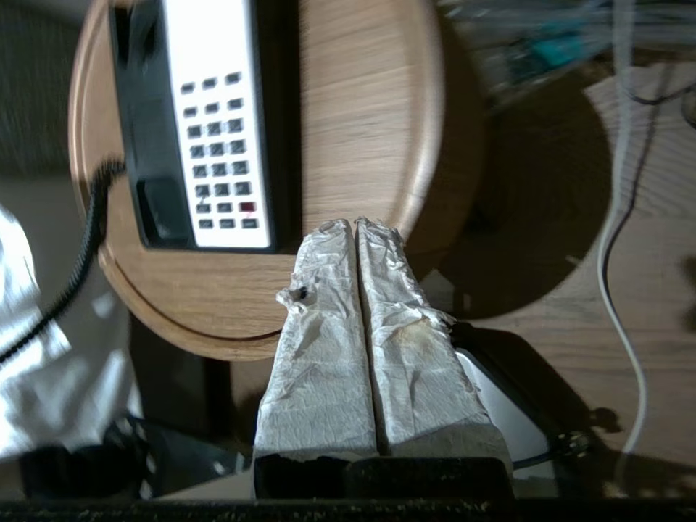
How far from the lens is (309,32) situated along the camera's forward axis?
1.101 ft

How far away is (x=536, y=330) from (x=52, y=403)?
85.5cm

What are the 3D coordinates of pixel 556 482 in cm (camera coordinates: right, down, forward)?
(27.5, 29.3, 63.2)

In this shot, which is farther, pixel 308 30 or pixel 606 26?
pixel 606 26

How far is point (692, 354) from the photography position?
0.75 meters

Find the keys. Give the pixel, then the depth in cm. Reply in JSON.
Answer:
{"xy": [220, 168], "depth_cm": 34.0}

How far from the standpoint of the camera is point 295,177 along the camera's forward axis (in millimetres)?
355

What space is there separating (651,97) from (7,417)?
3.667ft

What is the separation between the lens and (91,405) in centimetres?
81.6

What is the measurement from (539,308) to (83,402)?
2.734 ft

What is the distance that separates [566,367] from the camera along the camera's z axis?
840 millimetres

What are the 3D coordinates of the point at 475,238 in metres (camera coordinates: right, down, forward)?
(0.235, -0.042, 0.885)

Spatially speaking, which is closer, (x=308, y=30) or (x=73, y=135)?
(x=308, y=30)

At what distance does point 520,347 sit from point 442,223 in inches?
22.40

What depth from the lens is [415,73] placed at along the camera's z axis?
1.001 feet

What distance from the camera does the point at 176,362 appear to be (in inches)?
38.95

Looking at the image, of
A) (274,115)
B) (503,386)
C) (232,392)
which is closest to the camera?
(274,115)

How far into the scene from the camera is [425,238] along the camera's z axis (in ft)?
1.20
